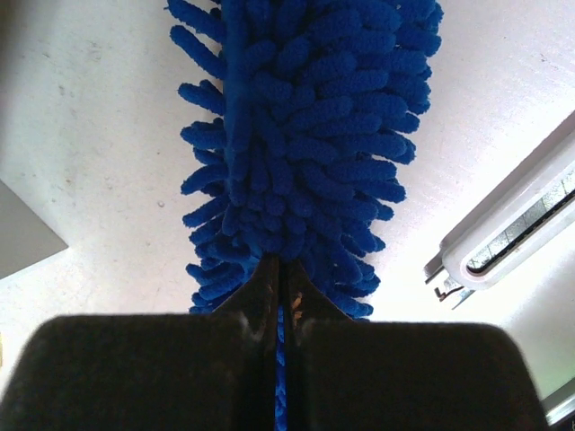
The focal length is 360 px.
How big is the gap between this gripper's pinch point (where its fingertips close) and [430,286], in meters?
0.09

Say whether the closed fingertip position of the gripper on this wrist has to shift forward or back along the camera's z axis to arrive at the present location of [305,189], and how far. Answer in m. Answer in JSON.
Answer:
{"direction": "back", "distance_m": 0.020}

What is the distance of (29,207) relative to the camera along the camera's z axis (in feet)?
0.91

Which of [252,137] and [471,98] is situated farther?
[471,98]

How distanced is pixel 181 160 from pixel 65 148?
94mm

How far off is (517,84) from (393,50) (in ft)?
0.24

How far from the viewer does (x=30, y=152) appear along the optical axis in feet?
0.84

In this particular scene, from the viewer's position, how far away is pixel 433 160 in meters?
0.17

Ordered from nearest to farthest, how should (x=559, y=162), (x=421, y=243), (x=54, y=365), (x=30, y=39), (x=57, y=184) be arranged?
(x=54, y=365) → (x=559, y=162) → (x=421, y=243) → (x=30, y=39) → (x=57, y=184)

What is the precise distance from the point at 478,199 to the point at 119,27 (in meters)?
0.21

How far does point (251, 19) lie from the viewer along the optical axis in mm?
118

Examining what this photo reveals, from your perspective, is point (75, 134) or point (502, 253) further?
point (75, 134)

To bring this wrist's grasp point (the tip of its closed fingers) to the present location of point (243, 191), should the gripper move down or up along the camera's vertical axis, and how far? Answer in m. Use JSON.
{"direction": "up", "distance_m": 0.028}

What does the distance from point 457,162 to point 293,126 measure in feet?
0.29

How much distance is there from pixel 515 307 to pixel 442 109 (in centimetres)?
10.8

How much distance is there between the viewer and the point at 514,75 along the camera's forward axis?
14.9cm

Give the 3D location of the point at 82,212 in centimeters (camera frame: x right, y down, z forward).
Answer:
(-15.0, -0.5, 25.9)

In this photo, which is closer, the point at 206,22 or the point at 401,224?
the point at 206,22

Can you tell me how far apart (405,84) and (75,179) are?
0.23m

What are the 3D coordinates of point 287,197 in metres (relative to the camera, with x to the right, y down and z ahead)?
(0.000, -0.008, 0.129)

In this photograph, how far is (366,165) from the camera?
0.407 ft

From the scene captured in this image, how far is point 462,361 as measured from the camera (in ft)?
0.11

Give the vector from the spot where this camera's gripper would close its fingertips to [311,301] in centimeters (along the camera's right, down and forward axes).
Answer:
(0.8, 0.5, -5.3)

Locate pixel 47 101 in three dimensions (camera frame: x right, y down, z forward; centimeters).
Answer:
(-15.9, -7.9, 23.5)

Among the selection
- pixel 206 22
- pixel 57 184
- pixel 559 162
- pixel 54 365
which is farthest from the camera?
pixel 57 184

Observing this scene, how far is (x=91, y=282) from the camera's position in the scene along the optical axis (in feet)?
0.93

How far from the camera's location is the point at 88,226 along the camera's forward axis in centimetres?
26.2
